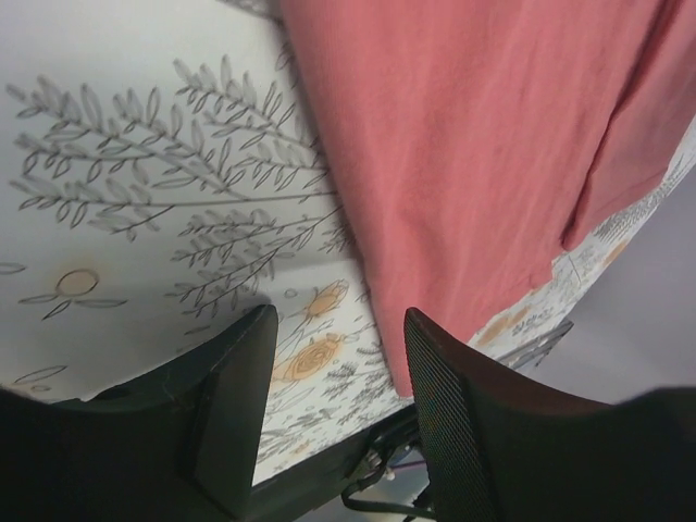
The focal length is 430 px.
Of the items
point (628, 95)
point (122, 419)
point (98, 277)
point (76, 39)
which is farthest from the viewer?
point (628, 95)

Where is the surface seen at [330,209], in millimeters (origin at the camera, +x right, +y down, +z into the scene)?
(-3, -18, 135)

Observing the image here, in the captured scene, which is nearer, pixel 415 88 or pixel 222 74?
pixel 222 74

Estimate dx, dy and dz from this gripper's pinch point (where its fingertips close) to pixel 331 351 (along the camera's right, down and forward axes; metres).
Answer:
(-0.003, 0.023, 0.051)

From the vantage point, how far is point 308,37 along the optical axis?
3.53 inches

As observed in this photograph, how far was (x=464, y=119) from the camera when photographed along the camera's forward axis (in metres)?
0.139

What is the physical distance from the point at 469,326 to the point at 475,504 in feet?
0.710

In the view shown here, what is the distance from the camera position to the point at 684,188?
1.490 feet

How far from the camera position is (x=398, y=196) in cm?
14.4

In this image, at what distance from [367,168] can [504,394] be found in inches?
2.98

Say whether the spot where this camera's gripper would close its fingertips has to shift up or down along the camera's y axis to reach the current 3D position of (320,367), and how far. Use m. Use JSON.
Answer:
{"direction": "down", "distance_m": 0.031}

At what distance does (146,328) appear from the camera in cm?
12.0

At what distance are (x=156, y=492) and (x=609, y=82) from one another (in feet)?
0.725

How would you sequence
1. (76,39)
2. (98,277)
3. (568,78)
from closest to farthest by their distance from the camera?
(76,39), (98,277), (568,78)

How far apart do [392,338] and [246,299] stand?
0.097 metres

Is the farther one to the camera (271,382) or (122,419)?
(271,382)

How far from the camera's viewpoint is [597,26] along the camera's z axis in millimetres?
152

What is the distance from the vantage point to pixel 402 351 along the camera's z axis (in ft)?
0.767

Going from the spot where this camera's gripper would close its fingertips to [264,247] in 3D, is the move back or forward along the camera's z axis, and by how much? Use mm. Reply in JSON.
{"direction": "back", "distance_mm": 21}

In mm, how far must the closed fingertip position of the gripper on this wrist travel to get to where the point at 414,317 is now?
31

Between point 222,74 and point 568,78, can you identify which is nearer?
point 222,74

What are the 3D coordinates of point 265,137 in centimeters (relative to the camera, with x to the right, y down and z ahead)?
(-1.8, -3.1, 10.3)

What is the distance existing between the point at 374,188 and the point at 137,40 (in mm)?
77

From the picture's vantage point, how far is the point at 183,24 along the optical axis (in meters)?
0.077

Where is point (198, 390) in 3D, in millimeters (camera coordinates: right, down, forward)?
(-25, 23, 77)

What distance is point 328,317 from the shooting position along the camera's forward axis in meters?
0.178

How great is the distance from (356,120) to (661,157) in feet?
0.969
